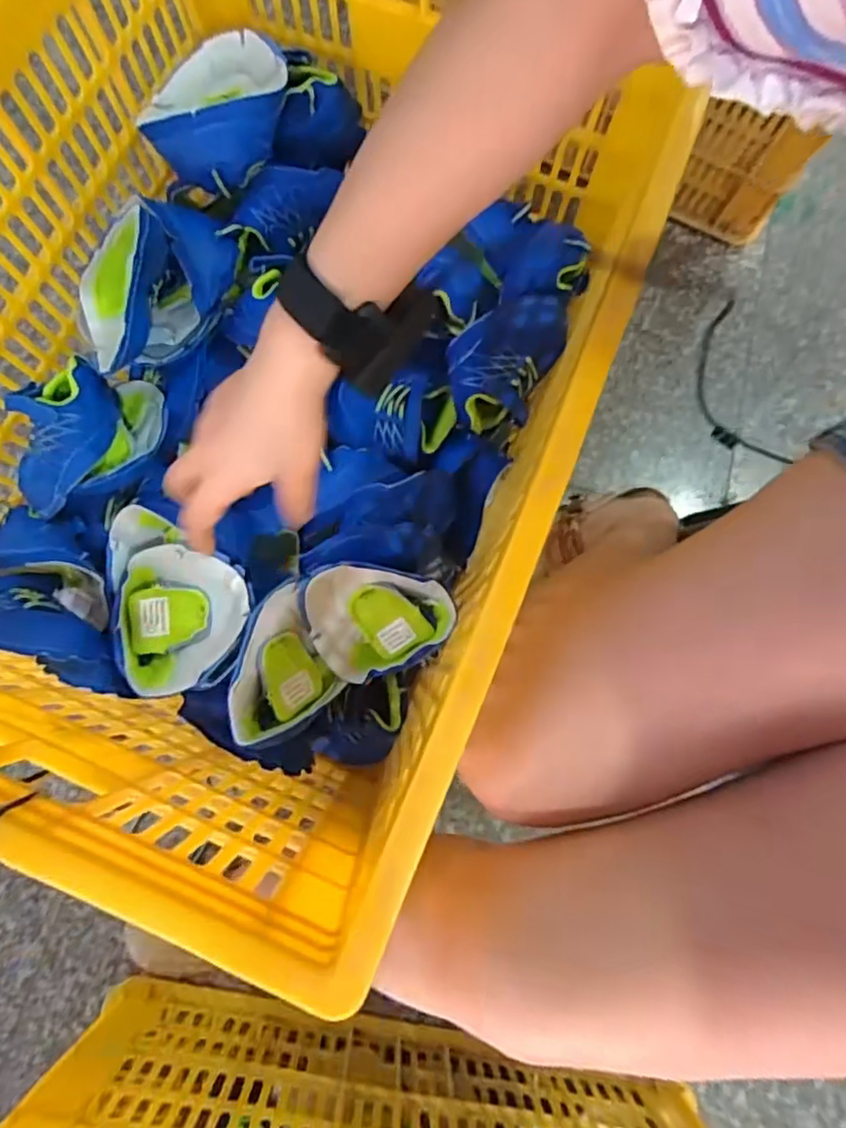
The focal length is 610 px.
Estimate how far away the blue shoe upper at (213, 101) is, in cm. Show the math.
Endpoints: (165, 162), (284, 53)
True size ≈ 13.8 cm
Size in pixels = √((284 − 165)² + (162 − 53)²) = 161 px
Distance = focal length × true size / size in pixels = 610 × 13.8 / 161 = 52.3 cm
